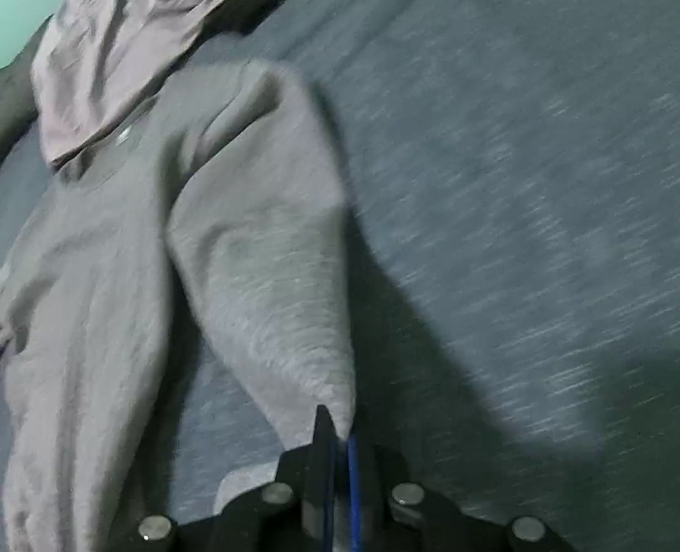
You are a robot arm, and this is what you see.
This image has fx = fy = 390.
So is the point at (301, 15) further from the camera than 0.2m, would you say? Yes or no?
yes

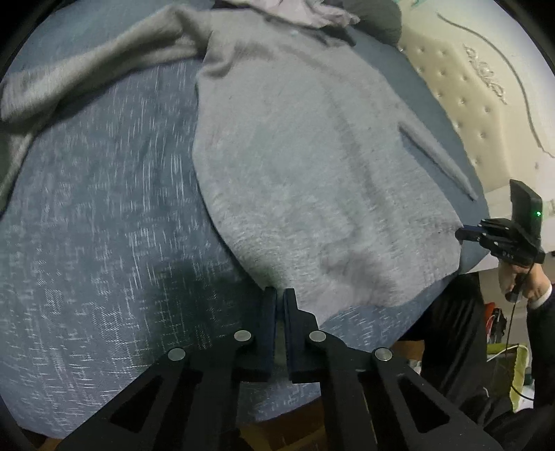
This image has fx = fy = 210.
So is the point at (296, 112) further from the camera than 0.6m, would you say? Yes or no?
no

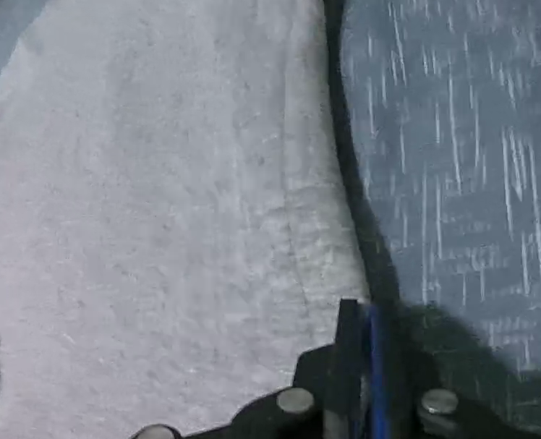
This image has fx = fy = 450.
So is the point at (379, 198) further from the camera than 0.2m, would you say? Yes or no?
no

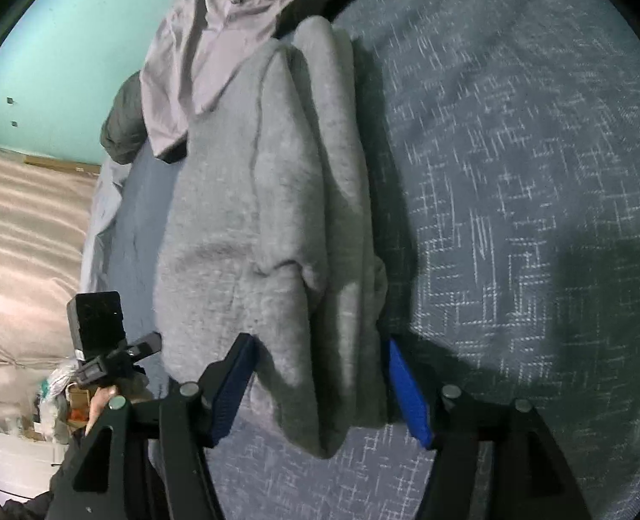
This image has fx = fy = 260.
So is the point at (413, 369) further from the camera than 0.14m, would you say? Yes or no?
no

